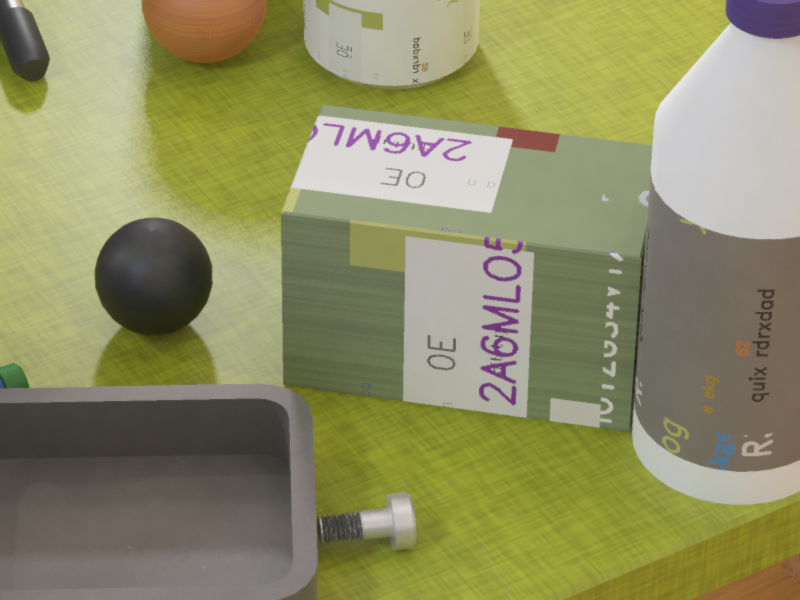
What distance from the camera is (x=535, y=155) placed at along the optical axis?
3.819 ft

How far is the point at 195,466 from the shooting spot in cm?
114.5

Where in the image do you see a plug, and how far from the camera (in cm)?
(22, 41), 132.8 cm

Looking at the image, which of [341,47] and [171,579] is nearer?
[171,579]

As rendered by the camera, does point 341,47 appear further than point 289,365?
Yes

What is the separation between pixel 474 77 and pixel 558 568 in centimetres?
29.2

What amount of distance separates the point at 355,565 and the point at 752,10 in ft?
0.756

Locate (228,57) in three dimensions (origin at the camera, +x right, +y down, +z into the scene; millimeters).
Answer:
(-69, -98, 1334)

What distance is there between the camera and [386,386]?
117.5cm

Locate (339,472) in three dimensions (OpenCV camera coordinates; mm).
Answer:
(-21, 60, 1148)

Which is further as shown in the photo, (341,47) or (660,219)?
(341,47)

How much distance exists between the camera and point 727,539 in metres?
1.132

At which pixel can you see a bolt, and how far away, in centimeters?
(374, 524), 110.8 centimeters

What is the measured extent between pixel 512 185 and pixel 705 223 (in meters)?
0.101

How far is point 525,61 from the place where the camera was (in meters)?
1.349

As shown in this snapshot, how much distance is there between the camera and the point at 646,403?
1.137 metres

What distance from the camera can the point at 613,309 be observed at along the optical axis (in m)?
1.134

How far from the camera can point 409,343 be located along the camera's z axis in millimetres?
1160

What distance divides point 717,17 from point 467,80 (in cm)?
11.5
